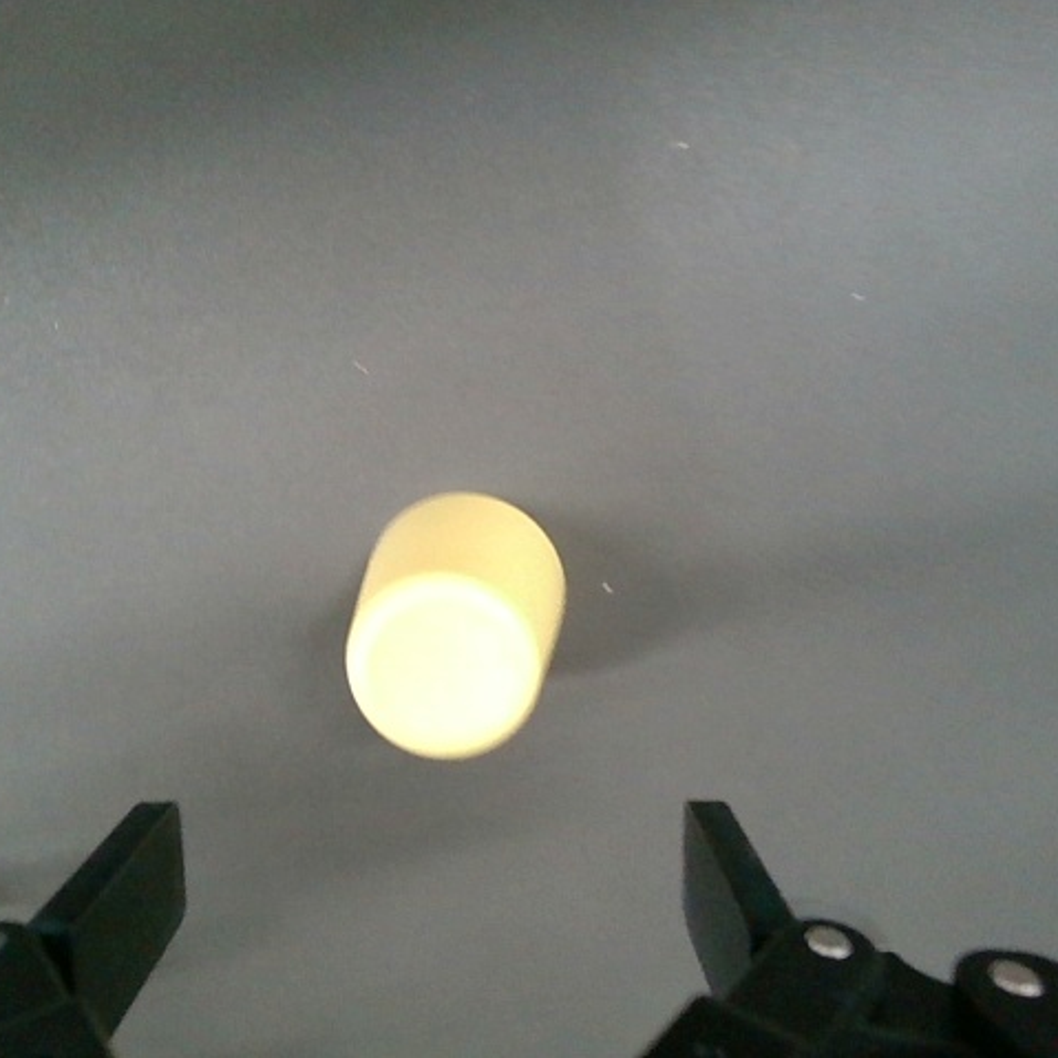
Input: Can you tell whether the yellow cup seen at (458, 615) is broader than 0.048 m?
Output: yes
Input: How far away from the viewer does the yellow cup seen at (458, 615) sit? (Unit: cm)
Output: Somewhere near 24.3 cm.
